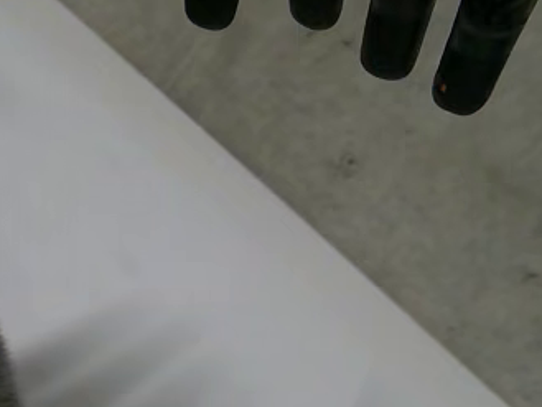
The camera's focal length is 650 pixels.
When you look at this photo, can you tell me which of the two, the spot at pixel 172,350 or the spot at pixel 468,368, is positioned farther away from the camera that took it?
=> The spot at pixel 468,368
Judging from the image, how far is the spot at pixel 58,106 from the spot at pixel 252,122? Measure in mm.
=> Around 258 millimeters
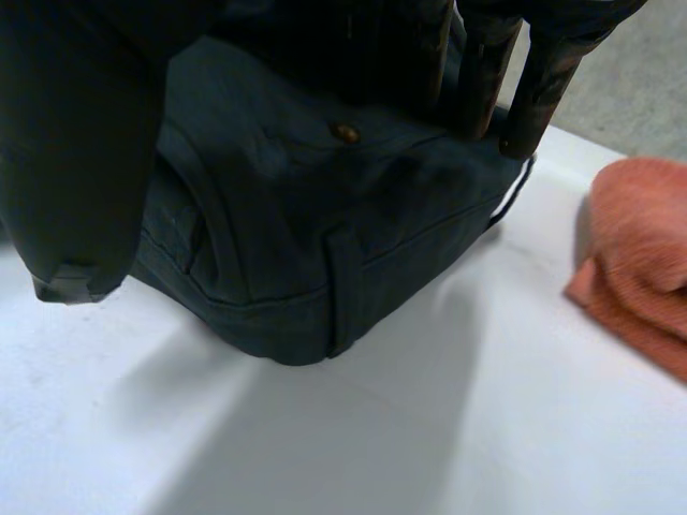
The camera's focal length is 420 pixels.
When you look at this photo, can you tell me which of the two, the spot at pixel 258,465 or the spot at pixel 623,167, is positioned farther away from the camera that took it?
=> The spot at pixel 623,167
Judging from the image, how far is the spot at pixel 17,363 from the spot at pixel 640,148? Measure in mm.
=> Around 672 millimeters
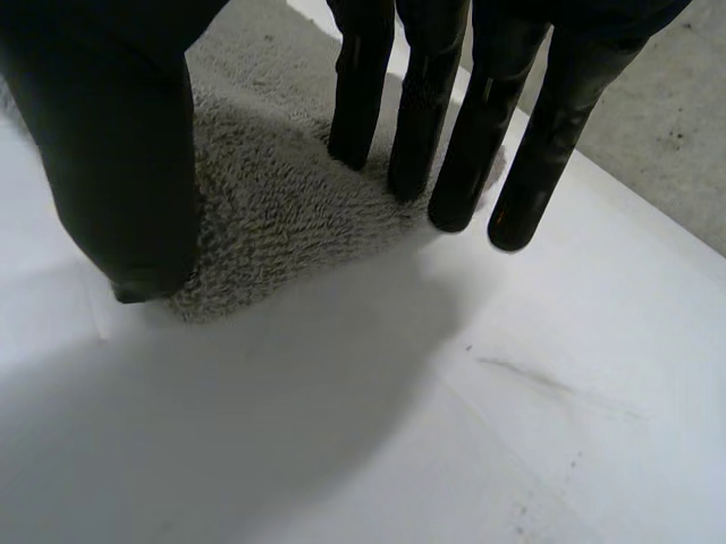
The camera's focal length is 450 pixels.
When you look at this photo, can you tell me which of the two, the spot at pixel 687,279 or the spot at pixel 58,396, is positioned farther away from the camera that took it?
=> The spot at pixel 687,279
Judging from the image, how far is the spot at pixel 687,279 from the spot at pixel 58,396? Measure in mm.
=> Around 431 millimeters
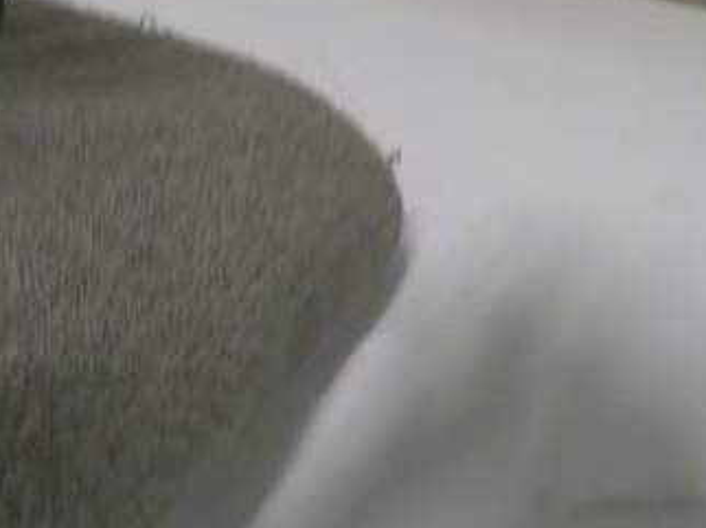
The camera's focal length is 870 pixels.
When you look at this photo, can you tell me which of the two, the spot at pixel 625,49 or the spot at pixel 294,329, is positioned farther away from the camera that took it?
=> The spot at pixel 625,49
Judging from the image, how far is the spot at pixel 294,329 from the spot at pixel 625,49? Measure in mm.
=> Around 350 millimeters
